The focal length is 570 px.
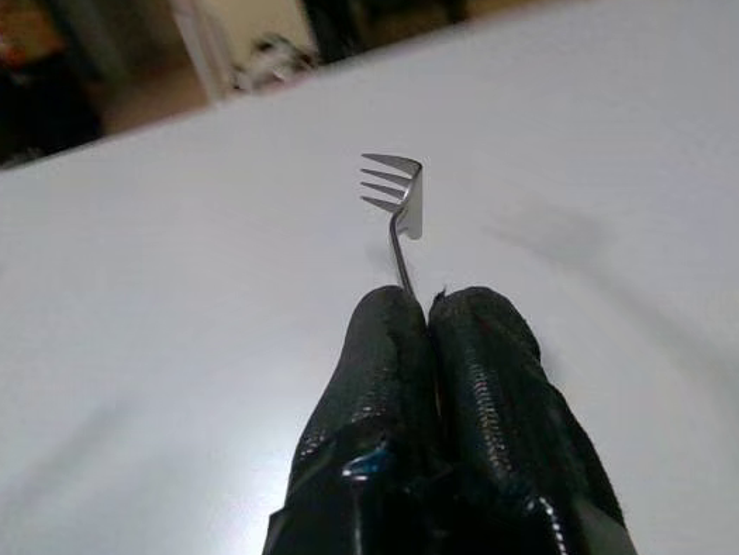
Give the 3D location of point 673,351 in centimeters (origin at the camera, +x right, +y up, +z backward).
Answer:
(11.7, -2.8, -21.6)

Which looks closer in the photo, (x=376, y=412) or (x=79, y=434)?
(x=376, y=412)

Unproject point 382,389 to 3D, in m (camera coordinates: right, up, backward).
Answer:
(0.002, -0.013, -0.069)

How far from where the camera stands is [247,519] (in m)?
0.212

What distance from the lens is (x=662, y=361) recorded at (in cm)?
21.4

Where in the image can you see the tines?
(394,186)

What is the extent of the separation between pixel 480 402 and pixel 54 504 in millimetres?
243

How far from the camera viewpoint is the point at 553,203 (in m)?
0.323

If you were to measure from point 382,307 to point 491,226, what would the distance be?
0.239m

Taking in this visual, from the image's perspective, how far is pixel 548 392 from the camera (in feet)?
0.228

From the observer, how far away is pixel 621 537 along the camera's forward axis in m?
0.060

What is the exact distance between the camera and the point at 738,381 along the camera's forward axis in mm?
198

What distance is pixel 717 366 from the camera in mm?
205

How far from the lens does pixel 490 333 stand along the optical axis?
0.079m

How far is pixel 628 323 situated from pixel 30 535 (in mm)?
258

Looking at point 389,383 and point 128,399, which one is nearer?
point 389,383

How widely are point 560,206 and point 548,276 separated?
2.62 inches
